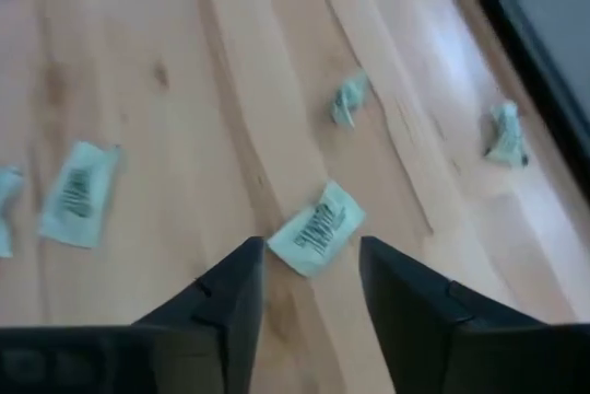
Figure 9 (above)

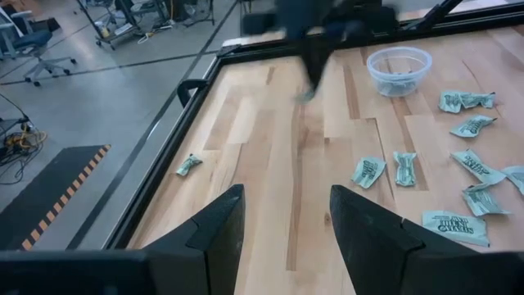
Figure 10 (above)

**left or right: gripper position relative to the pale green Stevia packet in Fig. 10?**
left

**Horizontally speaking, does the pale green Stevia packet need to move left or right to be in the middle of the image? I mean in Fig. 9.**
left

